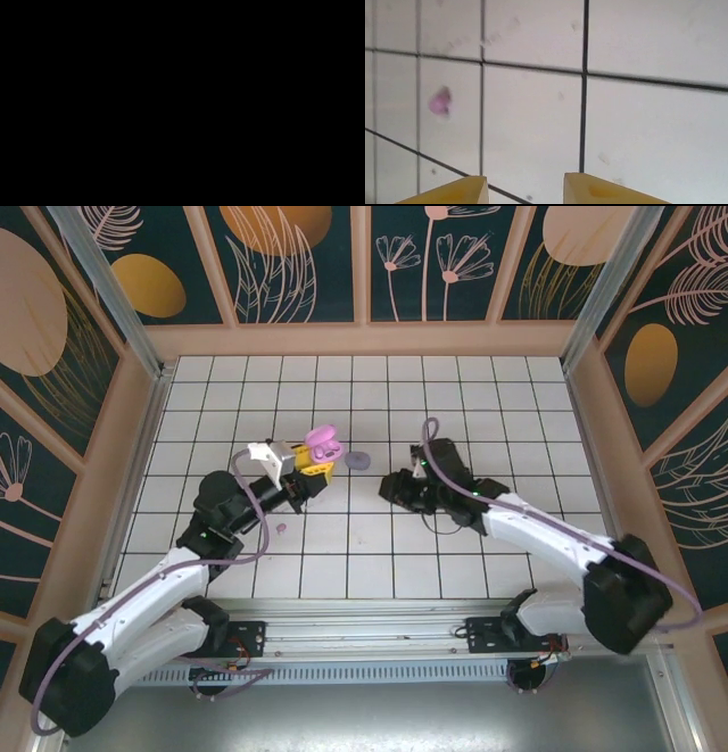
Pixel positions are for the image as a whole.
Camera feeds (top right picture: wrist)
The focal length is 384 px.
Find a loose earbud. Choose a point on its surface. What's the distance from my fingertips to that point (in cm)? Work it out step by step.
Where the fingertips would meet: pixel (526, 194), depth ≈ 9.3 cm
Loose earbud: pixel (441, 100), depth ≈ 34.2 cm
Forward = object depth − fingertip depth = 34.2 − 9.3 = 24.9 cm
Right of the fingertips ≈ -7.0 cm
Down from the fingertips ≈ 0.7 cm
Straight-line distance = √(forward² + right² + down²) = √(24.9² + (-7.0)² + 0.7²) = 25.9 cm
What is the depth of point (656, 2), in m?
0.204
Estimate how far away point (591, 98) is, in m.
0.236
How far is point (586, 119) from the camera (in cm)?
23.9
